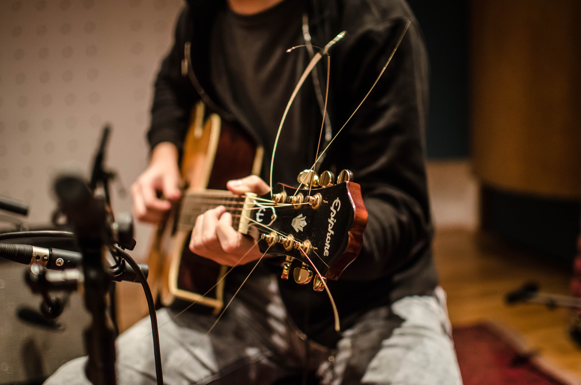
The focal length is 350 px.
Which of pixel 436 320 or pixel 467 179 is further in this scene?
pixel 467 179

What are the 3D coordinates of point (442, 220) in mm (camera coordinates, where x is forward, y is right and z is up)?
(2602, 1141, -211)

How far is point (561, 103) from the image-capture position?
162cm

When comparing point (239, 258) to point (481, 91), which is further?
point (481, 91)

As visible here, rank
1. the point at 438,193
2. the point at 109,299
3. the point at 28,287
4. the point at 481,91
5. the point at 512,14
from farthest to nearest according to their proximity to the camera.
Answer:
1. the point at 438,193
2. the point at 481,91
3. the point at 512,14
4. the point at 28,287
5. the point at 109,299

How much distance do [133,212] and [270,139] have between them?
157 centimetres

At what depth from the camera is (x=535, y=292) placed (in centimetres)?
153

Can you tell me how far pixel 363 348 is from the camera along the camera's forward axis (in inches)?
23.5

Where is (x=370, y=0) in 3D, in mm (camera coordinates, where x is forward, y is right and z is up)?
(651, 150, 360)

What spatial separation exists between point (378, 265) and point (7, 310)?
0.73 m

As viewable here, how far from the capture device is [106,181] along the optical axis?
3.07 feet

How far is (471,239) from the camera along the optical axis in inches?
96.8

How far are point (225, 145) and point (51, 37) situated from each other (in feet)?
5.63

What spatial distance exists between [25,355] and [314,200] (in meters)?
0.64

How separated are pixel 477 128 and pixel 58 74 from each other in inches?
98.1

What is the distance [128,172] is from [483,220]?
2490mm

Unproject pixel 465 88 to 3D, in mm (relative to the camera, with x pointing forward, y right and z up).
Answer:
(2457, 1242, 737)

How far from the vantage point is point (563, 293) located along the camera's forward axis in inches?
64.7

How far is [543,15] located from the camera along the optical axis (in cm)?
163

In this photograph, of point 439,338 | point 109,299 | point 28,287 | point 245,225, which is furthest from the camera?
point 28,287

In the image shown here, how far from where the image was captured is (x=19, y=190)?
1879mm

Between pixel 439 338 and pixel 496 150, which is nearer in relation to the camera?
pixel 439 338

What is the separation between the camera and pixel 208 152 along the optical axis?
2.62ft
